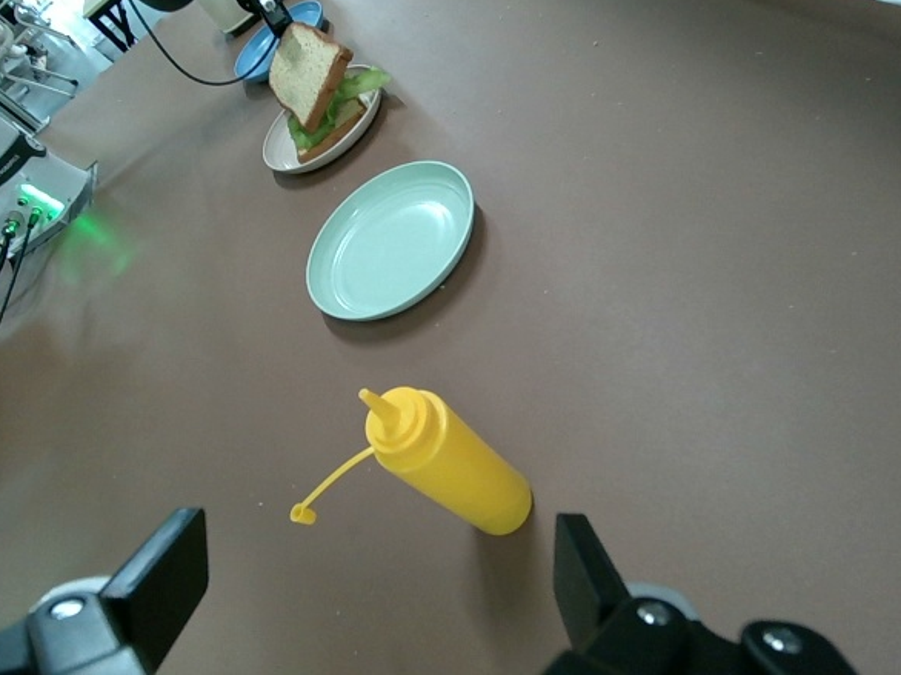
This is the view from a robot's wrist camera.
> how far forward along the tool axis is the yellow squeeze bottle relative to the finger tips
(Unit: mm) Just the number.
137
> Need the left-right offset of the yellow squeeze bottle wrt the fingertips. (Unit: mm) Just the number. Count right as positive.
+9
